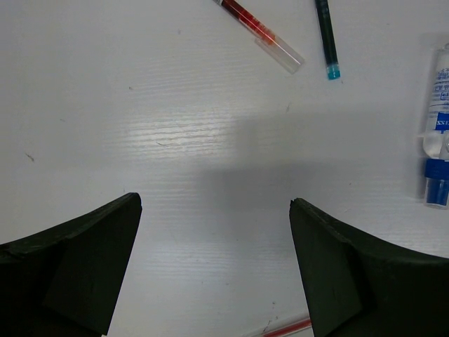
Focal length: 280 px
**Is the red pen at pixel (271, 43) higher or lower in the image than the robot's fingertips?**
higher

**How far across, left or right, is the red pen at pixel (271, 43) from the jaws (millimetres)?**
right by 45 mm

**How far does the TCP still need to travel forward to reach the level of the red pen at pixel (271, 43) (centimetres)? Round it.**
15 cm

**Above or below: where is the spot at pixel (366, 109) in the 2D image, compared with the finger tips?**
above

